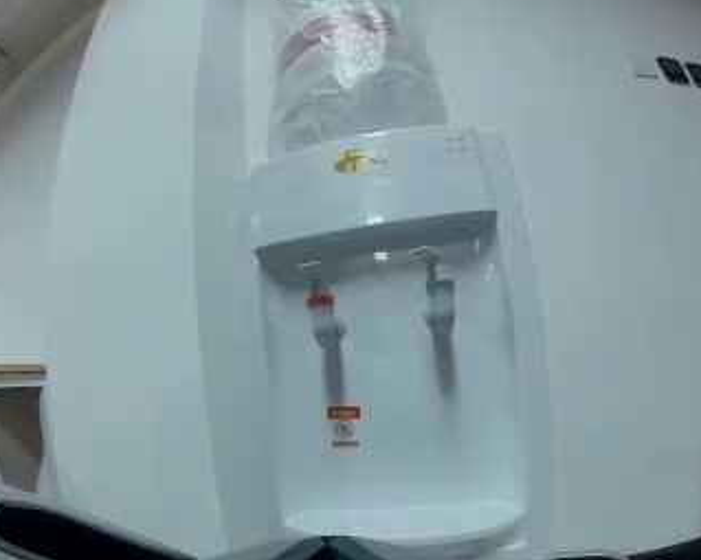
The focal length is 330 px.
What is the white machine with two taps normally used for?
It is normally used for dispensing drinking water.

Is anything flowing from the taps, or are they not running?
The taps are not running, as nothing can be seen flowing from them.

I'd like to know which is nearer the camera: the dispenser at (383, 352) or the spot at (174, 345). Reply in plain English.
Of the dispenser at (383, 352) and the spot at (174, 345), nearest the camera position is the dispenser at (383, 352).

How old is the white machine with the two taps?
I can't tell its age from the photo.

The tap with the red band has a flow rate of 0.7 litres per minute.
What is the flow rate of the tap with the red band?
The tap with the red band has a flow rate of 0.7 litres per minute.

